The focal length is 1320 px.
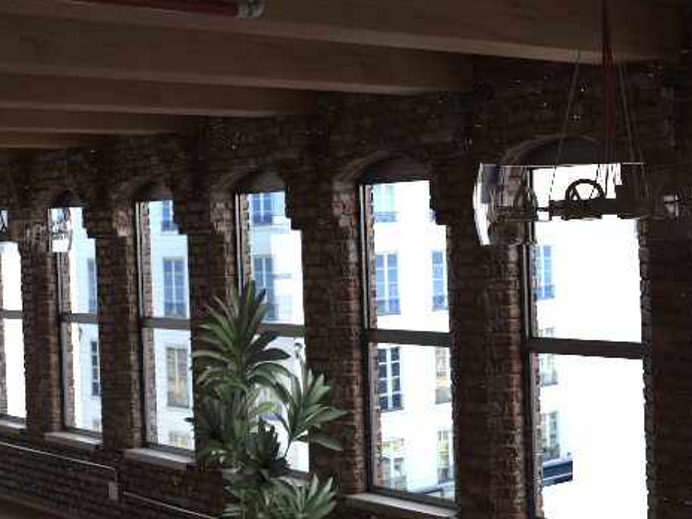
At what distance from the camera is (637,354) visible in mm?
6696

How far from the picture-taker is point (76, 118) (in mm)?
9095

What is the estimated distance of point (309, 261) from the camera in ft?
28.5

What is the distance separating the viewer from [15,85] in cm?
729

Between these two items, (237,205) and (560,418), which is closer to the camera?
(560,418)

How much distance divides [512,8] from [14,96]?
10.1ft

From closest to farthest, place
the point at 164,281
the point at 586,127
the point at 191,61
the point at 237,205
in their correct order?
1. the point at 191,61
2. the point at 586,127
3. the point at 237,205
4. the point at 164,281

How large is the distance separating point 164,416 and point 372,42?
5.91 metres

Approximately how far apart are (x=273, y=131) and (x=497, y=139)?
191 centimetres

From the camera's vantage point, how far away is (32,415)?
12176 mm

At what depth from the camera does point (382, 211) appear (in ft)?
27.5

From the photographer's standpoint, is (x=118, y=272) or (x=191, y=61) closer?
(x=191, y=61)

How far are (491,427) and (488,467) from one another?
0.23 m

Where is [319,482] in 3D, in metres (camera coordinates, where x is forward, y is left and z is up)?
(8.70, 0.16, -1.45)

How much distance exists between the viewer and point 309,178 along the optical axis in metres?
8.47

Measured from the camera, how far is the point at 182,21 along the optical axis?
4.71 metres

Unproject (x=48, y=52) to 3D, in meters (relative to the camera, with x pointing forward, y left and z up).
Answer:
(5.82, 1.27, 0.89)

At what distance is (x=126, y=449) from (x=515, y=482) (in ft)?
14.6

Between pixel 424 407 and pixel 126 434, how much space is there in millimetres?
3610

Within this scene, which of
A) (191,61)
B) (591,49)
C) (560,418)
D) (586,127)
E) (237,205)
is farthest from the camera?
(237,205)

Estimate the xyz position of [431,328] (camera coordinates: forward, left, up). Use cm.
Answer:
(804, -52, -42)

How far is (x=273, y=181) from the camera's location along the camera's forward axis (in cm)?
927
